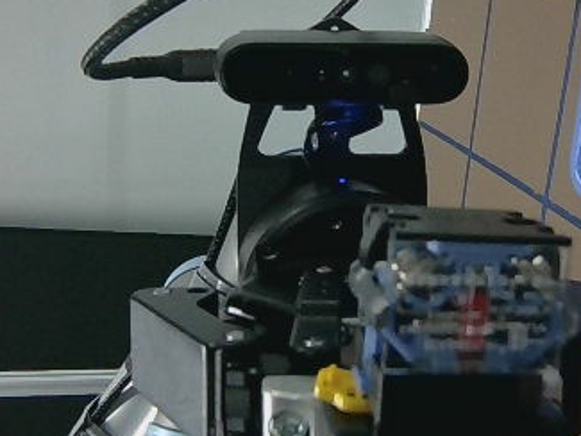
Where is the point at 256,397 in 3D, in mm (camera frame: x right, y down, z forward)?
(-8, 44, 206)

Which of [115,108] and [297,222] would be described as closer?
[297,222]

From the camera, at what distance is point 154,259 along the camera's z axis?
88.72 inches

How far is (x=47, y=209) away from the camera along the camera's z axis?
7.345 feet

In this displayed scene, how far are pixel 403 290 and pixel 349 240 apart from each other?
0.096 metres

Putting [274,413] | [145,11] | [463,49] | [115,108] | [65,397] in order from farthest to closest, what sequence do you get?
[115,108] > [65,397] > [463,49] > [145,11] > [274,413]

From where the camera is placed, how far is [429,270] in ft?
0.566

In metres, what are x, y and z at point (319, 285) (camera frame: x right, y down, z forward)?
(0.008, 0.019, 0.236)

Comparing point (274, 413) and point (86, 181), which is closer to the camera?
point (274, 413)

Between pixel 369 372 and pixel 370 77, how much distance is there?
0.392ft

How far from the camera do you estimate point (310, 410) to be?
0.195 meters

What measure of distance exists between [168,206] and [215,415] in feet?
6.845

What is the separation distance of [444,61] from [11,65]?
201.4cm

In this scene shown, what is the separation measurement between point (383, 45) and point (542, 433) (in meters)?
0.140

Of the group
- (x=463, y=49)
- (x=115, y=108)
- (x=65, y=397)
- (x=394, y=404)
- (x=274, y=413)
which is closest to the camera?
(x=394, y=404)

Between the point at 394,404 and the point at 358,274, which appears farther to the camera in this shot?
the point at 358,274

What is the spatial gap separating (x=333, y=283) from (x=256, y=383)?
0.043 m

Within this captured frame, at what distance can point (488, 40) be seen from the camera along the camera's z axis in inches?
42.96

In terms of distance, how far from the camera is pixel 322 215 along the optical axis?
0.867ft

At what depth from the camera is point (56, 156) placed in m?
2.198

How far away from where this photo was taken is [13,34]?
2.095 metres

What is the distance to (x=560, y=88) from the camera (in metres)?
0.899

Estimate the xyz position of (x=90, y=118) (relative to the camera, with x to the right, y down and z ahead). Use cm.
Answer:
(-51.2, -25.6, 217.6)
